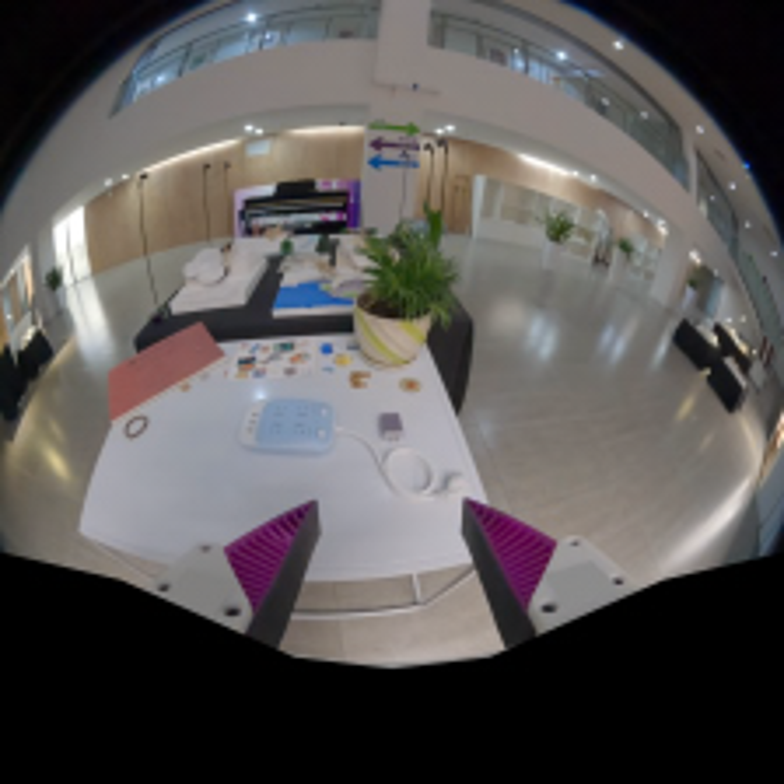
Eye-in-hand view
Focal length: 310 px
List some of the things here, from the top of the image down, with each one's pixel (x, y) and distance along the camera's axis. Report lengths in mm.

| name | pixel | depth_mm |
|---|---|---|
| directional sign | [379, 162] | 2755 |
| potted green plant | [558, 225] | 3722 |
| potted green plant | [624, 246] | 4094 |
| potted green plant | [411, 285] | 584 |
| blue folder | [306, 299] | 968 |
| red folder | [190, 351] | 707 |
| blue power strip | [274, 425] | 526 |

